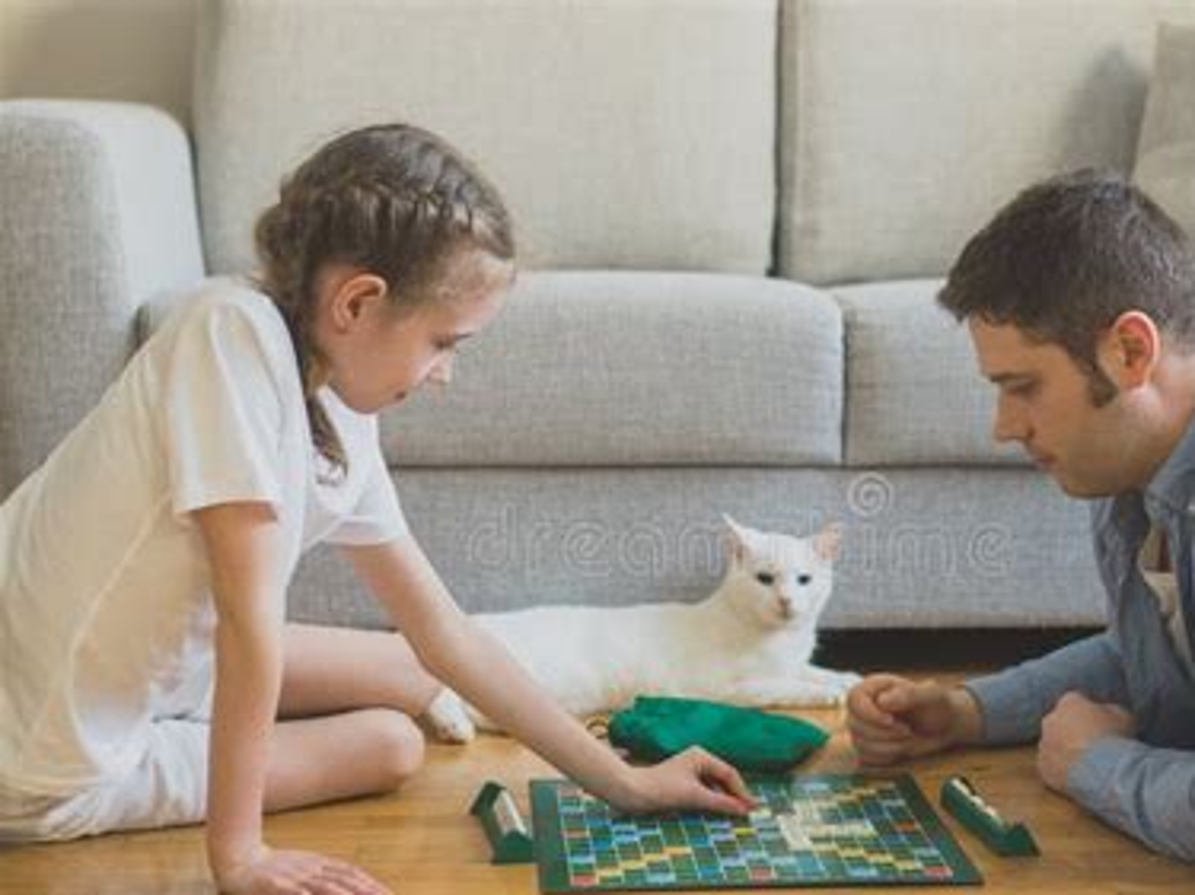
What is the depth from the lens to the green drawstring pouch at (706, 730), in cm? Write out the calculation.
Opposite edges: (608, 722), (825, 745)
Actual span across the line of sight ≈ 25.7 cm
Span in pixels = √((825 - 608)² + (745 - 722)²) = 218 px
Focal length ≈ 2120 px
Distance = focal length × actual span / span in pixels = 2120 × 25.7 / 218 = 249.9 cm
